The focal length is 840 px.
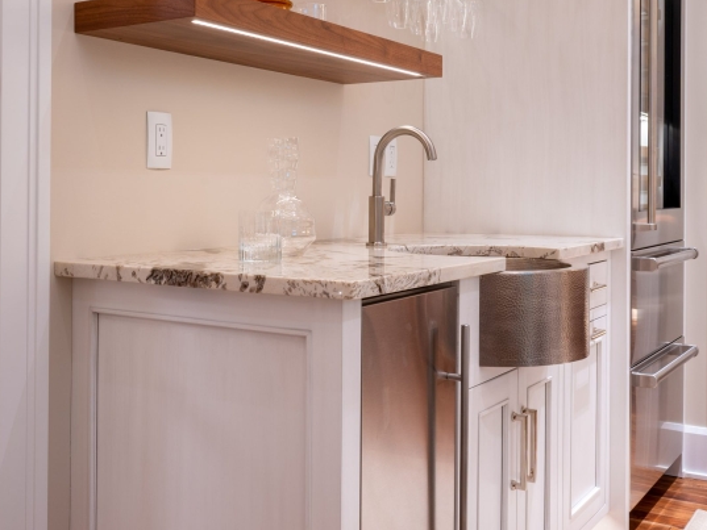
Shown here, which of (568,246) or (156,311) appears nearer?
(156,311)

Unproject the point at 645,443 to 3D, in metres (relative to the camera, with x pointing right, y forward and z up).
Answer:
(0.94, 2.72, -0.58)

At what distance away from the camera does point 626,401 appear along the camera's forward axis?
2.54 metres

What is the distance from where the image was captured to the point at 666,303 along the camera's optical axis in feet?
9.45

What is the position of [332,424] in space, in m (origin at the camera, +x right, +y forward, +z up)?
(-0.03, 1.27, -0.24)

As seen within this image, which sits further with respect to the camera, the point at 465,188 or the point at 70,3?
the point at 465,188

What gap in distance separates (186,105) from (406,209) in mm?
1068

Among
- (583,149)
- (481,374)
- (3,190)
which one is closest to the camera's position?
(3,190)

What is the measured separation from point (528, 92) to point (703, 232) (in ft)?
3.26

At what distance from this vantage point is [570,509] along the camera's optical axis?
2249 millimetres

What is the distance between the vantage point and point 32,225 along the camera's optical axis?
1.50 meters

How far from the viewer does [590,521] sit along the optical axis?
2.40 metres

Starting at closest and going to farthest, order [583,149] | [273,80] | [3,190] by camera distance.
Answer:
1. [3,190]
2. [273,80]
3. [583,149]

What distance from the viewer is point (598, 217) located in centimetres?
255

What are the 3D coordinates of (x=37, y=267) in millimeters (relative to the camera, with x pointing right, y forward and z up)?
(-568, 1511, -5)

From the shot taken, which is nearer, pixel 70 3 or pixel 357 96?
pixel 70 3

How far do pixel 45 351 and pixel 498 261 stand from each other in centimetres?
89

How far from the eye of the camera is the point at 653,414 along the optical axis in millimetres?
2778

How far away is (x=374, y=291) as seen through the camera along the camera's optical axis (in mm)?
1278

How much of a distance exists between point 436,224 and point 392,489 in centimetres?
152

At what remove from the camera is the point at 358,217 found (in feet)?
8.20

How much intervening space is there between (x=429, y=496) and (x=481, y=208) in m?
1.40

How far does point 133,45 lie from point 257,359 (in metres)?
0.76
